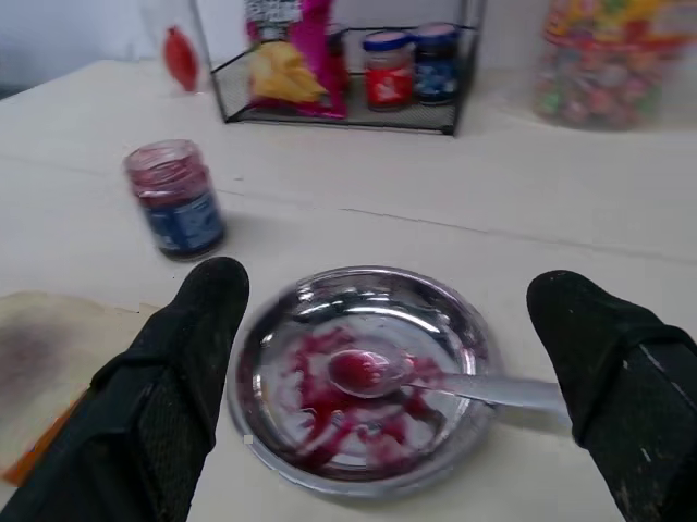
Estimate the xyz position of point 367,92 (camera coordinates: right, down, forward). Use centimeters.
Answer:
(3.2, -21.0, 53.0)

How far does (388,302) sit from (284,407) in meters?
0.088

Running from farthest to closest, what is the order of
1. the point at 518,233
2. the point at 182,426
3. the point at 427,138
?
the point at 427,138
the point at 518,233
the point at 182,426

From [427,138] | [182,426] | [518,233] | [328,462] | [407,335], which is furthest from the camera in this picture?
[427,138]

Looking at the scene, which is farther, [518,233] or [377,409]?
[518,233]

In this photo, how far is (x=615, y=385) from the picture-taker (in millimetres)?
72

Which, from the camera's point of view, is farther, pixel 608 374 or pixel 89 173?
pixel 89 173

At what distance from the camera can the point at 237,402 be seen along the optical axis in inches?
8.28

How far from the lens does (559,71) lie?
435mm

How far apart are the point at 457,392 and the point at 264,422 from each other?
94 mm

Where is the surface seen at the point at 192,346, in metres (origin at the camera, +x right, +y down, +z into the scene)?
(-0.025, 0.014, 0.071)

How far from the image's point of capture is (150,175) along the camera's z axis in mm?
300

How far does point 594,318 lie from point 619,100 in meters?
0.445

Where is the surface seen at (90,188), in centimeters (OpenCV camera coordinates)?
(-26.5, -7.9, 45.3)

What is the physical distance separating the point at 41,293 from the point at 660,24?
0.558 metres

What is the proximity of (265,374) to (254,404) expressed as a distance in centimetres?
2.2

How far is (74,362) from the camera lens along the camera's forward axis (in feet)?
0.860

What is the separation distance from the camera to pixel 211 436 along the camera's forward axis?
7.7cm

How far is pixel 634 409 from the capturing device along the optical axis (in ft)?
0.221

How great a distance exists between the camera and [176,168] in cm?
30.6

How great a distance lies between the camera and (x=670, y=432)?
0.060 m

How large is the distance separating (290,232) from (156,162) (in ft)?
0.373

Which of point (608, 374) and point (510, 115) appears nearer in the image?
point (608, 374)
